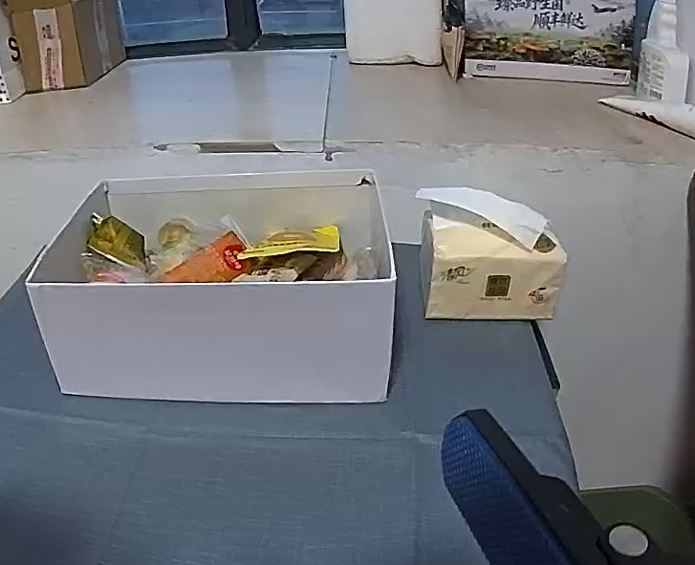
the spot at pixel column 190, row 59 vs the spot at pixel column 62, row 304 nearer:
spot at pixel column 62, row 304
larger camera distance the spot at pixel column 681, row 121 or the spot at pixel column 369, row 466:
spot at pixel column 681, row 121
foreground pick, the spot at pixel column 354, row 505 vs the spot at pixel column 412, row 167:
spot at pixel column 354, row 505
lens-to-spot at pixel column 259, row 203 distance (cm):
59.0
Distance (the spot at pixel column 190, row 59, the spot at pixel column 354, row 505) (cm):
90.7
